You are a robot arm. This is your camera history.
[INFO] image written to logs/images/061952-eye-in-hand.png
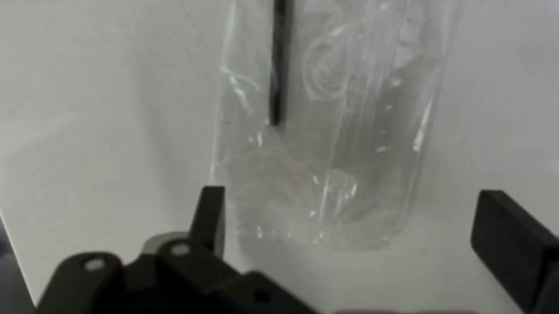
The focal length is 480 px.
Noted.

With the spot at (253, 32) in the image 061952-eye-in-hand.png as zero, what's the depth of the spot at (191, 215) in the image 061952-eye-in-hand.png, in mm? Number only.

24

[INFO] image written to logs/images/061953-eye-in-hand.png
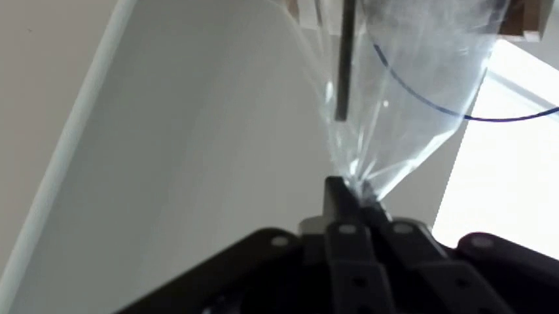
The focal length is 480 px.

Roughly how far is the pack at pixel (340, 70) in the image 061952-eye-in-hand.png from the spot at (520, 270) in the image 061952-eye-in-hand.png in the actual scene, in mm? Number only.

78

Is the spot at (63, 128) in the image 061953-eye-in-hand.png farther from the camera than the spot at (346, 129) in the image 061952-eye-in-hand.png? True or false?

True.

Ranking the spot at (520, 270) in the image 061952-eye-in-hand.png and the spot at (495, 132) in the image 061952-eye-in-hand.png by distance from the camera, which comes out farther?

spot at (495, 132) in the image 061952-eye-in-hand.png

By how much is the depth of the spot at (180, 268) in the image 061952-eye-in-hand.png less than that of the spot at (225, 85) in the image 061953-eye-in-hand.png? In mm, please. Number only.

704

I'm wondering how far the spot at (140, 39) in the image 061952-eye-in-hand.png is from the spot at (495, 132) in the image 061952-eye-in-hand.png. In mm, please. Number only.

120

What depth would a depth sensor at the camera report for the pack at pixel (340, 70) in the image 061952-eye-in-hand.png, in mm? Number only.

156

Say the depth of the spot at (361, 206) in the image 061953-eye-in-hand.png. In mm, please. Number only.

145

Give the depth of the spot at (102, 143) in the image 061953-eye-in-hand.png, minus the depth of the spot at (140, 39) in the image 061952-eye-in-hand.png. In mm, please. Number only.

610

